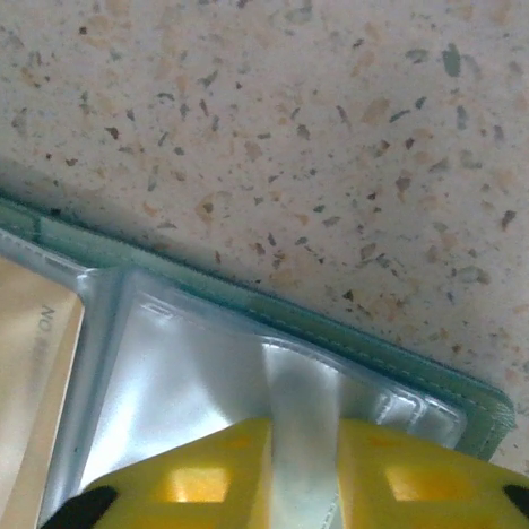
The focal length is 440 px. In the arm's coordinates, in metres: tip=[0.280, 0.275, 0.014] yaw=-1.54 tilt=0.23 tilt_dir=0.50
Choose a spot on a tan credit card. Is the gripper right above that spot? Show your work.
Tan credit card: pixel (8, 322)
Spot straight below the gripper: (306, 438)
Error right in the picture ≈ -0.058 m
Error up in the picture ≈ 0.028 m
Picture right, in the arm's axes = (cos(yaw), sin(yaw)) = (cos(-1.54), sin(-1.54)) = (0.031, -1.000)
Picture up, in the arm's axes = (-sin(yaw), cos(yaw)) = (1.000, 0.031)
Move = error right * picture right + error up * picture up = -0.058 * (0.031, -1.000) + 0.028 * (1.000, 0.031) = (0.026, 0.059) m
Goal = tip + move = (0.280, 0.275) + (0.026, 0.059) = (0.306, 0.334) m
Length of the move = sqrt(0.026^2 + 0.059^2) = 0.064 m
Lined up (within 0.02 m)? 0.064 >= 0.02, so no
